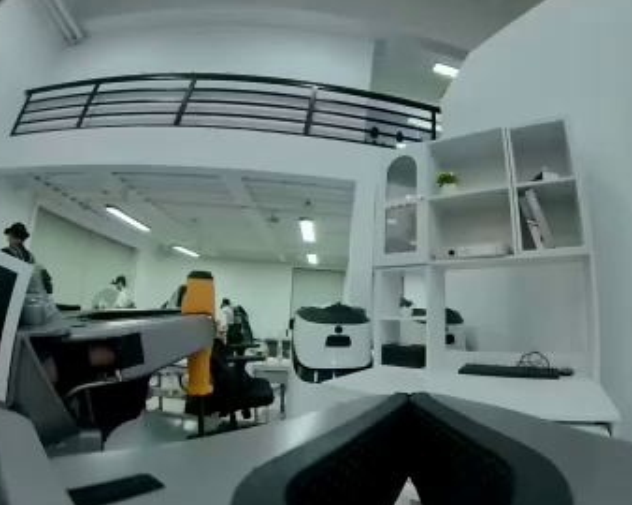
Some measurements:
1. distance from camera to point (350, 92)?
~2.98 meters
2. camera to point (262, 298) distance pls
~5.67 meters
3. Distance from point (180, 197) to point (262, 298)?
~2.58 meters
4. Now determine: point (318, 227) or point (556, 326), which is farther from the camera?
Point (318, 227)
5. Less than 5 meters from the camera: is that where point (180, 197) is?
Yes
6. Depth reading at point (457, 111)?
~2.38 meters
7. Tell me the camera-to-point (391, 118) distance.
~3.10 meters
